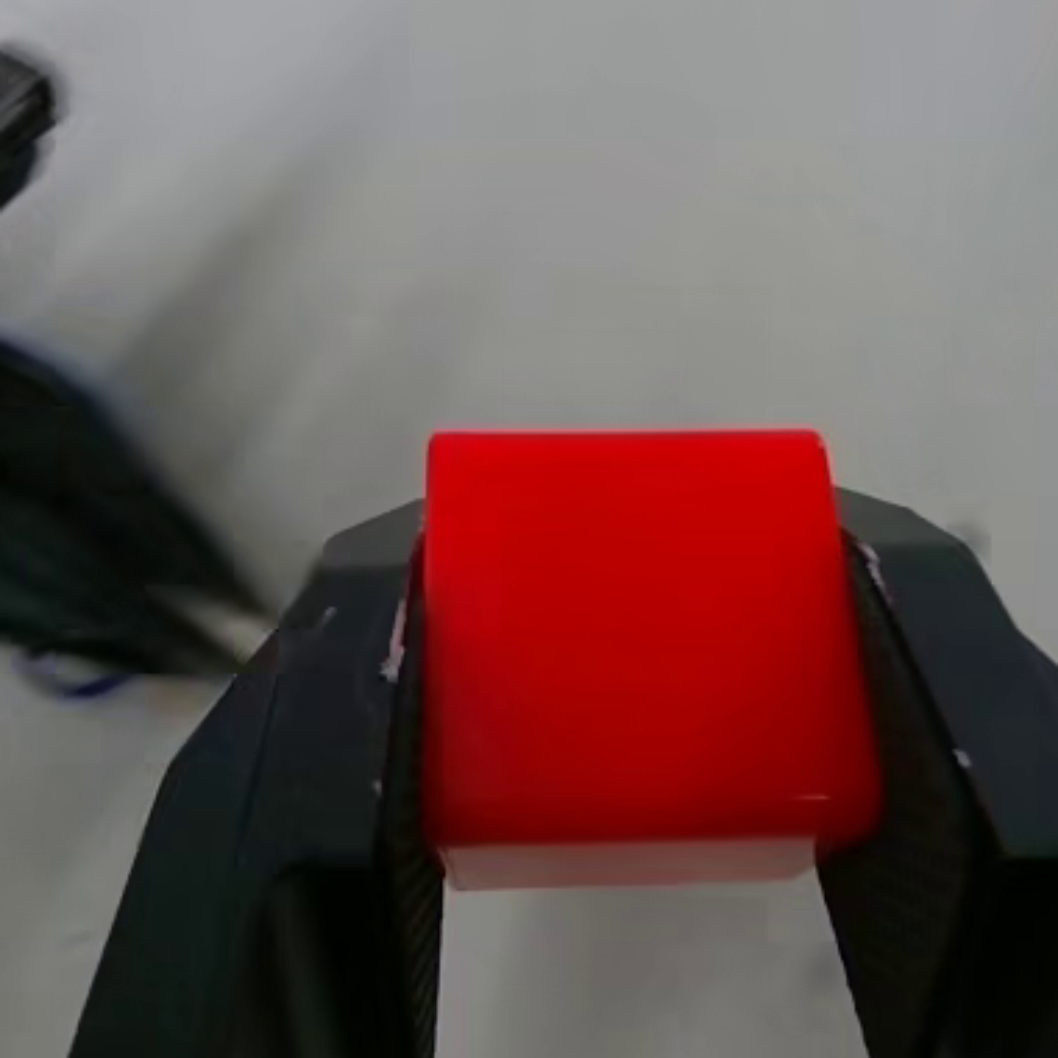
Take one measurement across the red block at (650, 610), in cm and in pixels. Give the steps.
True span ≈ 3.1 cm
Edges: (649, 433), (653, 854)
Apparent span = sqrt((653 - 649)^2 + (854 - 433)^2) = 421 px
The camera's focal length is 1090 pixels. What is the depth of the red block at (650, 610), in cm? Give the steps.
Depth = focal length * true span / apparent span = 1090 * 3.1 / 421 = 8.0 cm
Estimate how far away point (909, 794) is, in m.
0.066
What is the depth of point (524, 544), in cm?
8.0
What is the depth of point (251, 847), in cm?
6.0
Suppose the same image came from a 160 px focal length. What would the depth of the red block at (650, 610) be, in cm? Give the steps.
Depth = focal length * true span / apparent span = 160 * 3.1 / 421 = 1.2 cm
